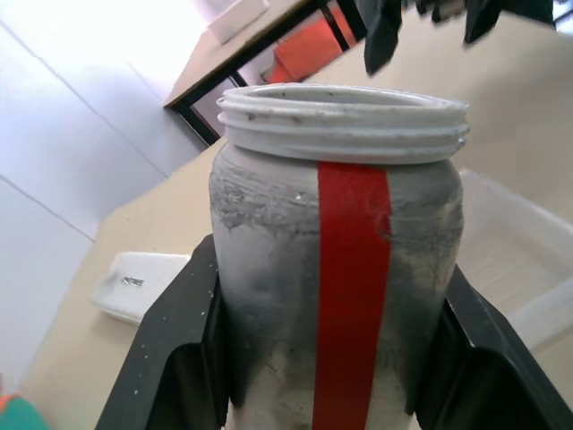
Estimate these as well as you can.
Give me the range from the camera to the spot at pixel x=406, y=363. I need it in cm. Leave out the unit. Answer: 6.3
i need the depth for the spot at pixel x=207, y=266
I need it in cm. Leave out the unit. Answer: 7.0
How far is the spot at pixel x=207, y=266 located from the spot at pixel x=43, y=217 in cm? Leave out the unit. Answer: 73.3
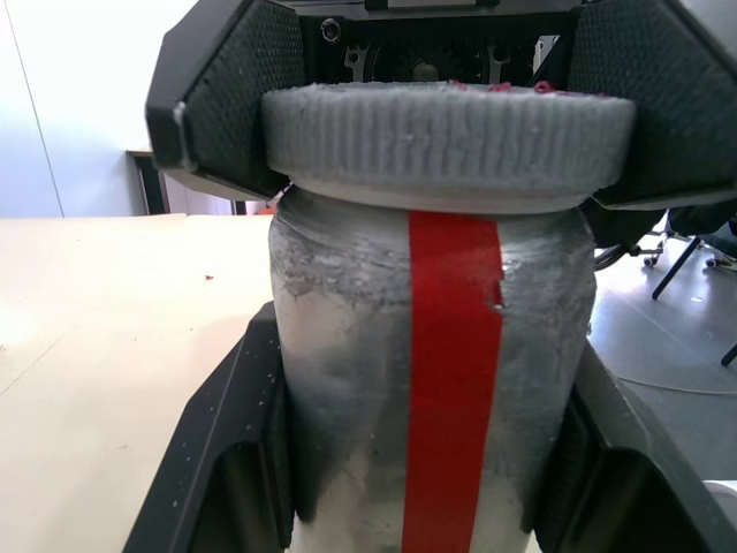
Give me the range from the camera to the spot at pixel x=326, y=365. I need it in cm. Leave out the unit. Answer: 5.9
i need the depth for the spot at pixel x=211, y=189
I need it in cm. Leave out the unit. Answer: 6.2
How far is the spot at pixel x=571, y=520 located from the spot at pixel x=211, y=189 in cm? Leave out the unit. Answer: 6.8
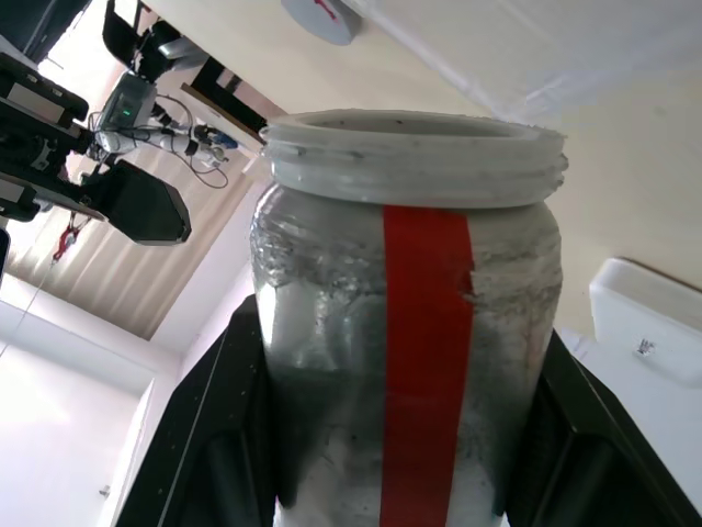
Give me the range from the camera to the spot at pixel x=421, y=339. I need it in cm. Leave out the unit. Answer: 5.6
i need the depth for the spot at pixel x=260, y=283
I need it in cm. Leave out the unit. Answer: 6.4
How far is the spot at pixel x=421, y=339 located from the spot at pixel x=483, y=245 in cm? Leave out the unit. Answer: 1.4
